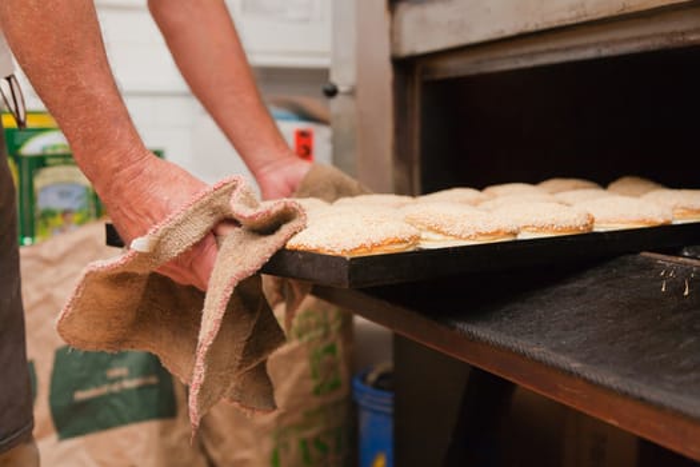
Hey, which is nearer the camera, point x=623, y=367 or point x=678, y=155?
Point x=623, y=367 is the nearer one.
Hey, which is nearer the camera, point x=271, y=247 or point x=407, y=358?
Point x=271, y=247 is the nearer one.
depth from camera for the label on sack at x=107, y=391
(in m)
Looks like 1.84m.
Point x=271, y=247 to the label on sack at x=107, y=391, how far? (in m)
Best guess: 0.89m.
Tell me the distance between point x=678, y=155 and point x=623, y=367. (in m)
0.94m
